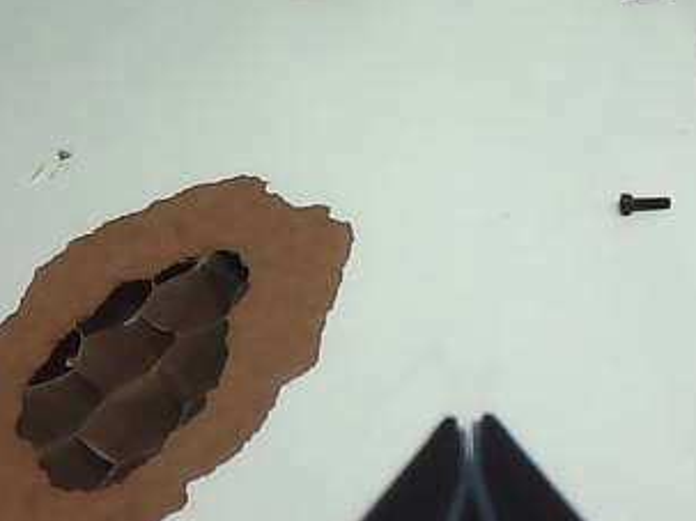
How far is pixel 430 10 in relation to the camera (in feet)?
1.167

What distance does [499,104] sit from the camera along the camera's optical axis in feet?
1.029

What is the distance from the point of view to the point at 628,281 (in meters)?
0.259

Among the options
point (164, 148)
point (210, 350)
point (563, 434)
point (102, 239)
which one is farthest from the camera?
point (164, 148)

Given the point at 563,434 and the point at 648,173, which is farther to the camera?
the point at 648,173

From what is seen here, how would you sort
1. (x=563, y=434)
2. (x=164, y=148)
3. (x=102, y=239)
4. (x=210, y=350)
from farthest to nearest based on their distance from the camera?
(x=164, y=148), (x=102, y=239), (x=210, y=350), (x=563, y=434)

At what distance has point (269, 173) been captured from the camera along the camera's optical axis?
31.0 centimetres

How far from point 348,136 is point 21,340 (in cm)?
10.7

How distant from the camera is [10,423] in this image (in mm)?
265

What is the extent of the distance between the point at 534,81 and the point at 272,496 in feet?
0.504

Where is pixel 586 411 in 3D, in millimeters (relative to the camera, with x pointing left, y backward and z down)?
(-54, -236, 34)

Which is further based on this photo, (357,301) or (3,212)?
(3,212)

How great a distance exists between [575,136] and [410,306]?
0.251 ft

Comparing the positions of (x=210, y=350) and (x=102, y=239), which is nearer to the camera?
(x=210, y=350)

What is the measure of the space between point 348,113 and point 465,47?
0.156 feet

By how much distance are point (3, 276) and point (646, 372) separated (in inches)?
6.92

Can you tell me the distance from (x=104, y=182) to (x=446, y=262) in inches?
4.42

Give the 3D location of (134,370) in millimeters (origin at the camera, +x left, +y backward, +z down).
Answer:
(52, -269, 27)

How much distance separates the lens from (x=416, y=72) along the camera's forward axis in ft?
1.088

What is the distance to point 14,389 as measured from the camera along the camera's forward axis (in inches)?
10.69

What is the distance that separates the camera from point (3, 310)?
291 millimetres

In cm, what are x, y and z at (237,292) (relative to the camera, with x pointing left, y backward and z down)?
(2.9, -28.0, 0.8)

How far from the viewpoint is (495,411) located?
24.1cm
